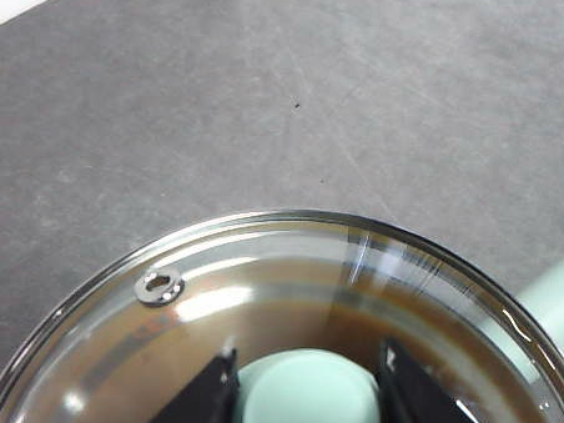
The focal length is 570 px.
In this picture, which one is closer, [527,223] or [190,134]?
[527,223]

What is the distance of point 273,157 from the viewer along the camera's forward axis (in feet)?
1.44

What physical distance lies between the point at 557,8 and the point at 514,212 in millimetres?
314

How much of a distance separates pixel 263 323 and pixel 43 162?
32.0 cm

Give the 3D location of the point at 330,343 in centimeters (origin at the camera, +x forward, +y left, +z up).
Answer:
(16.4, -1.4, -3.9)

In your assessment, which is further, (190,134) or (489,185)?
(190,134)

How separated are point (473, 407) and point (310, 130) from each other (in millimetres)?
332

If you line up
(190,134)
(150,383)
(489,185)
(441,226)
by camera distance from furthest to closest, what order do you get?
(190,134)
(489,185)
(441,226)
(150,383)

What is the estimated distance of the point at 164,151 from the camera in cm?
43.8

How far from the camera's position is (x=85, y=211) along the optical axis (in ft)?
1.30

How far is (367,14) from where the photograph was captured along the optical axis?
57.9cm

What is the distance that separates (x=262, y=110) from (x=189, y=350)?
0.34 m

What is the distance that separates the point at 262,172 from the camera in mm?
427

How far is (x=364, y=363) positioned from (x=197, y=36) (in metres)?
0.45

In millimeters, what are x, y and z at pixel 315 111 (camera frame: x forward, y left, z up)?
(476, -28, 84)

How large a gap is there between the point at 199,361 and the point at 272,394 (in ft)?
0.18

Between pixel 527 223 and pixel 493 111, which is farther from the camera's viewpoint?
pixel 493 111

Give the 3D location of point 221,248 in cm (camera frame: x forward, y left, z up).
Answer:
(17.3, 1.8, -1.1)

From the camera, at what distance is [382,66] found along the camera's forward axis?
1.704ft

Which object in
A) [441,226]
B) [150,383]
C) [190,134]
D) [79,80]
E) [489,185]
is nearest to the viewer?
[150,383]

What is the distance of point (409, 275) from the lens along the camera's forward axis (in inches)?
6.66

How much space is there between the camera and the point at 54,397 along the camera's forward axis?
0.15m

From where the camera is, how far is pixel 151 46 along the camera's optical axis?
529mm
